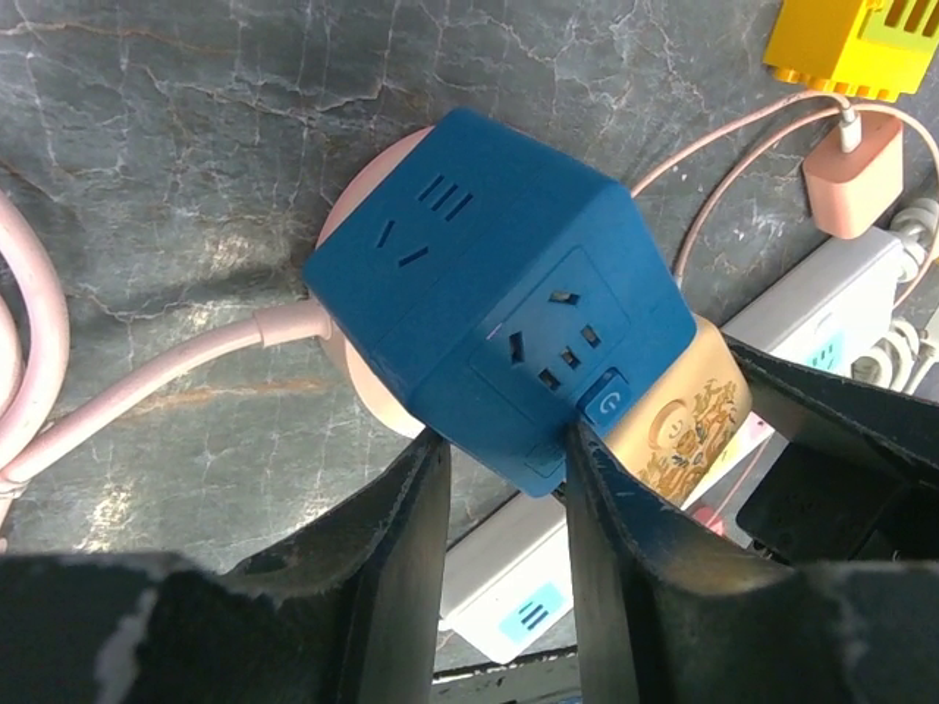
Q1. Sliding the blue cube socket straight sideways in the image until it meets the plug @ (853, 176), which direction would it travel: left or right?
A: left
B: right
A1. B: right

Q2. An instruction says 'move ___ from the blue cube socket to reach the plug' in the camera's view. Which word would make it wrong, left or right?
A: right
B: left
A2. B: left

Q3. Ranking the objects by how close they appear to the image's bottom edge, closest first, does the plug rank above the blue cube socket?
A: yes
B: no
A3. B: no

